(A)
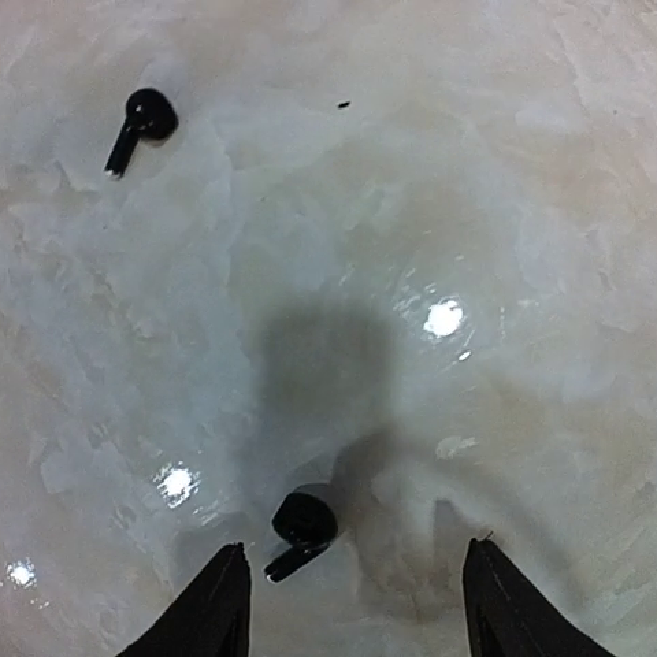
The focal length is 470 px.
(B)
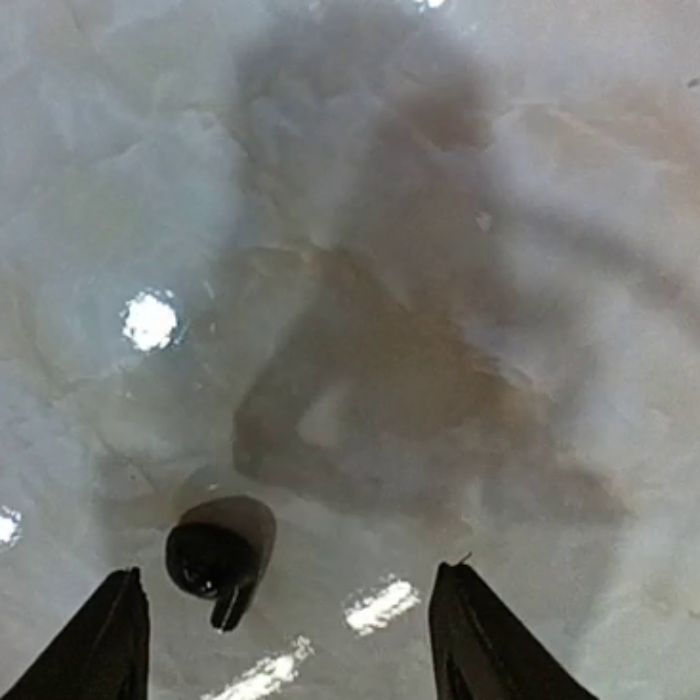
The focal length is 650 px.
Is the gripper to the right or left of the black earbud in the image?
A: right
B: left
A: right
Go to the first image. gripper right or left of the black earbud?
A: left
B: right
B: right
